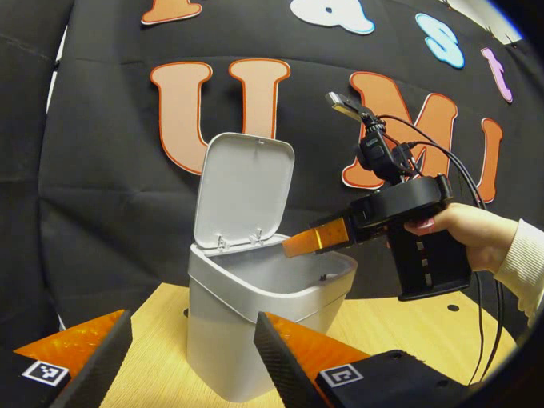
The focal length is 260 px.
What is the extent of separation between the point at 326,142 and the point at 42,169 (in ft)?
2.513

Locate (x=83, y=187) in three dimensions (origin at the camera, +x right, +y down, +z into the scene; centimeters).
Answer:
(-49.3, -4.9, 54.5)

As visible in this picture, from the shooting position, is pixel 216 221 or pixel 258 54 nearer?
pixel 216 221

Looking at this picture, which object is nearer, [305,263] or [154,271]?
[305,263]

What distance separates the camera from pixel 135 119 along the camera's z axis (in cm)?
56.5

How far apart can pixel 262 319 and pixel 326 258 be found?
356mm

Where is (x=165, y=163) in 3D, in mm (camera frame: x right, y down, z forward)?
(-273, -121, 616)

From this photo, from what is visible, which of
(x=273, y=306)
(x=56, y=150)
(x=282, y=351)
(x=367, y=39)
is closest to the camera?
(x=282, y=351)

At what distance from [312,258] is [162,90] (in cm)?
57.2

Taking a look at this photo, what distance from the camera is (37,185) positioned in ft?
1.576

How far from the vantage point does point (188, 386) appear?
14.66 inches

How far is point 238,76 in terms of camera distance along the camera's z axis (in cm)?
54.0

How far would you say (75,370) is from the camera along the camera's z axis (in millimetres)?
56

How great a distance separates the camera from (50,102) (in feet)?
1.478

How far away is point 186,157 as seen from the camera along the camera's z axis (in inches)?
23.89

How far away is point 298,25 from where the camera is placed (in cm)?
54.8

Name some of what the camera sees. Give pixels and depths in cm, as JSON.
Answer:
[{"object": "smooth white plastic bin", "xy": [266, 302], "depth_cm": 28.0}]

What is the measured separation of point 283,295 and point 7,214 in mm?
658
